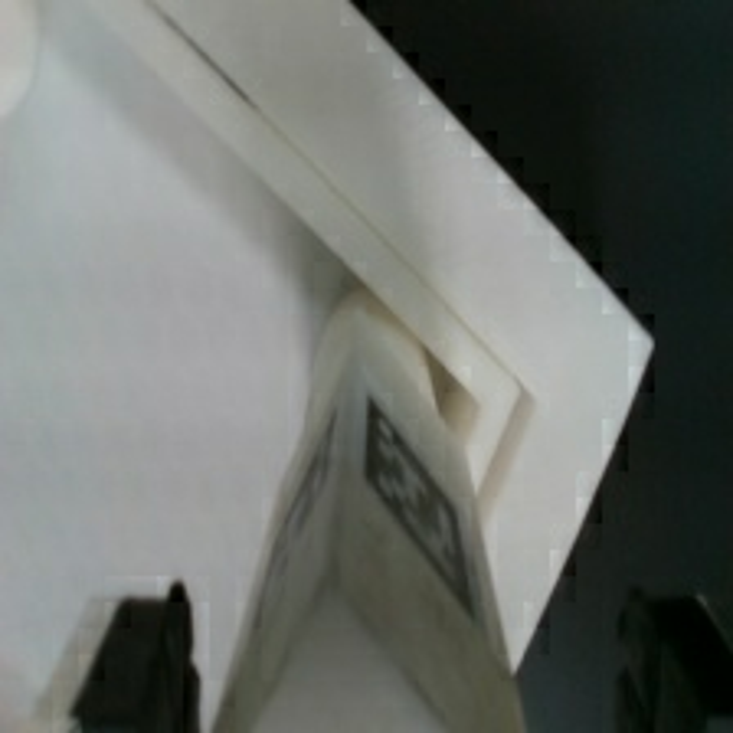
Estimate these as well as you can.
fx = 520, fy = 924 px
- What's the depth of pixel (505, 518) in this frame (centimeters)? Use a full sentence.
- Pixel (505, 518) has a depth from the camera of 12.4 cm.
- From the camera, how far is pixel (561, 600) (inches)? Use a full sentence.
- Pixel (561, 600) has a depth from the camera of 6.2 in.
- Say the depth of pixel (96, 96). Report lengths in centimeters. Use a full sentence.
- The camera sees pixel (96, 96) at a depth of 13.0 cm.
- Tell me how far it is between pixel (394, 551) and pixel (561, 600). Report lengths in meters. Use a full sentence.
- Measured point to point, pixel (394, 551) and pixel (561, 600) are 0.110 m apart.
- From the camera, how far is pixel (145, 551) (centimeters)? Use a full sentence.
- The range from the camera to pixel (145, 551) is 15.0 cm.
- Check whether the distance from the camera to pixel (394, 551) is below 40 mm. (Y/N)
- N
